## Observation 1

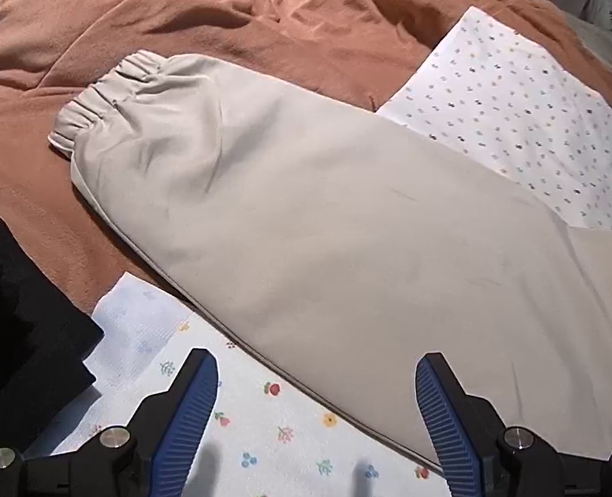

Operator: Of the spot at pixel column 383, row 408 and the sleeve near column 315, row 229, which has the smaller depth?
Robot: the spot at pixel column 383, row 408
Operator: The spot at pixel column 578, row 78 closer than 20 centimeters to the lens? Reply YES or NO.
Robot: NO
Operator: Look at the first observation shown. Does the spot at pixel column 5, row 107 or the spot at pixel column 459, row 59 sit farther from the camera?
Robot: the spot at pixel column 459, row 59
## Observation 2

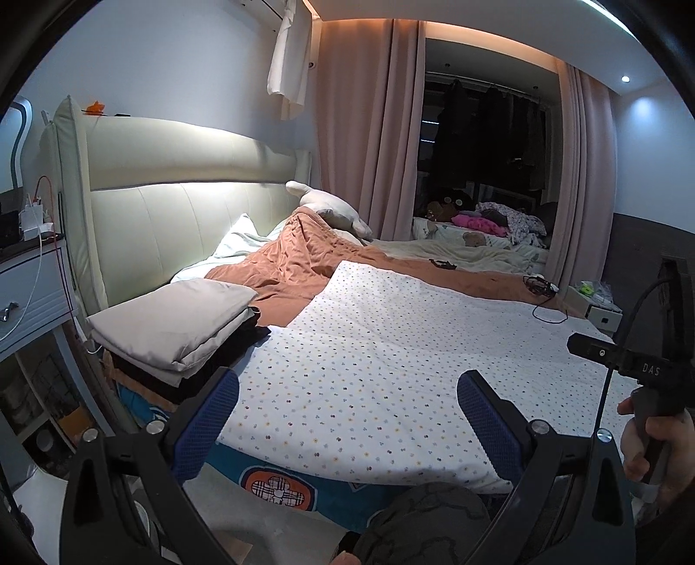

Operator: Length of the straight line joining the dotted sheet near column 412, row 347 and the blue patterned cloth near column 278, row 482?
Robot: roughly 45.7 centimeters
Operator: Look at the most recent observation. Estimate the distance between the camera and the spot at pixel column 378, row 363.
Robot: roughly 58.2 centimeters
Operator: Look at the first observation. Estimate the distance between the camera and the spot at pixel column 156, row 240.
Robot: roughly 20.0 centimeters
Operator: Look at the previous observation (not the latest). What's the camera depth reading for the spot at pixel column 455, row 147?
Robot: roughly 33.9 centimeters
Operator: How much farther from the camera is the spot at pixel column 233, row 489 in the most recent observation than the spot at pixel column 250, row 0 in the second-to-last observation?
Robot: 19.9 centimeters
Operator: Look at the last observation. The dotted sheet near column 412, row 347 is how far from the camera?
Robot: roughly 67.0 centimeters
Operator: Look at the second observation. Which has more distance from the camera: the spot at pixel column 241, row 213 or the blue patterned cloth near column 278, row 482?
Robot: the spot at pixel column 241, row 213
